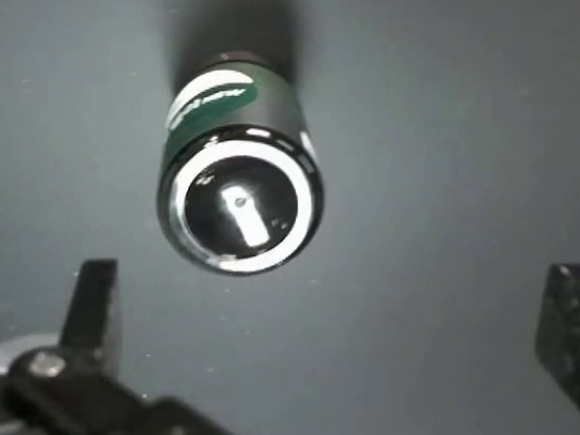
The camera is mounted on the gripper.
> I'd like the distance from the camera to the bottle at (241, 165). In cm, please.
29.0
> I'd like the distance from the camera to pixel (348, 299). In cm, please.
46.5
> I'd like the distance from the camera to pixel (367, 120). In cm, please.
41.4
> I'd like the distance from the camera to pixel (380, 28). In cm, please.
39.3
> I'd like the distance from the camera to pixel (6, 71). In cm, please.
38.1
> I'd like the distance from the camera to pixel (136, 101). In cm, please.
39.6
